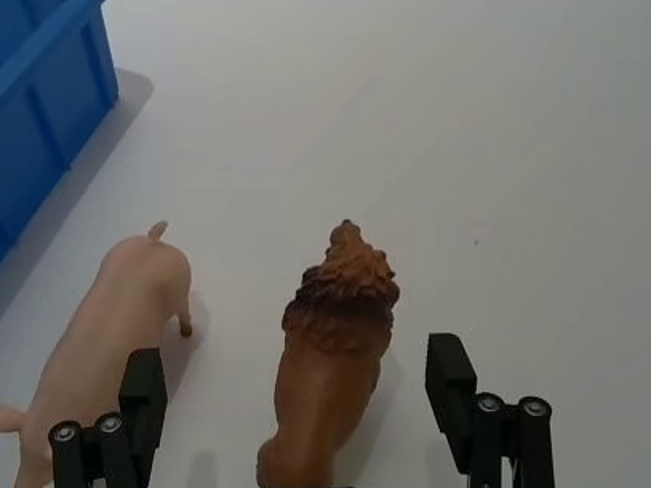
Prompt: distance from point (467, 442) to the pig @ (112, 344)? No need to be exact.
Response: 4 in

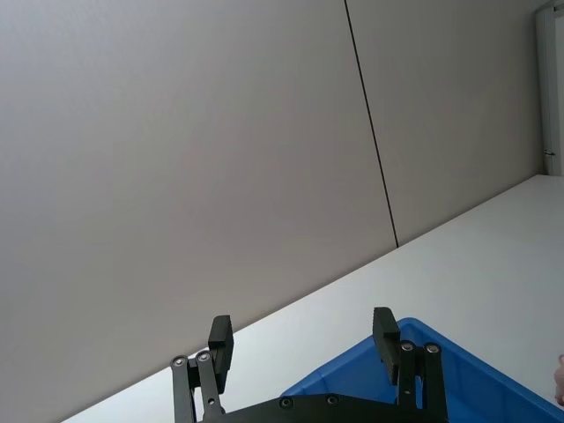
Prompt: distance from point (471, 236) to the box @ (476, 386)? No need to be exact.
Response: 15 in

